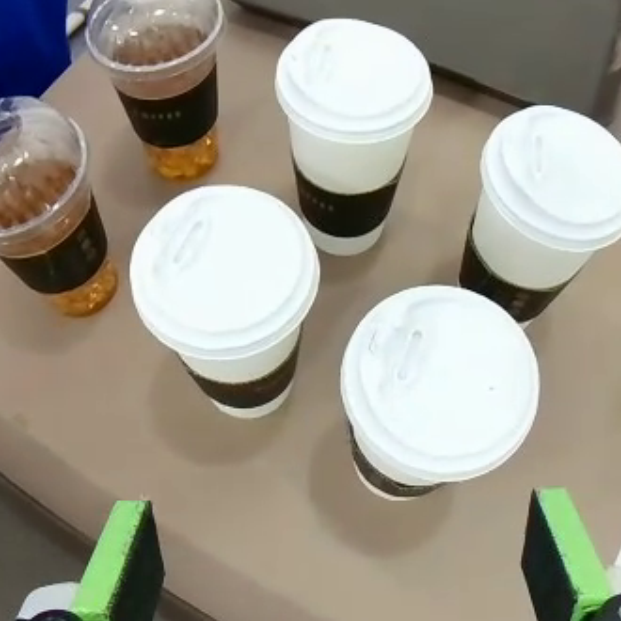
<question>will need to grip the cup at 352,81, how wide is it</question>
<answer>~76 mm</answer>
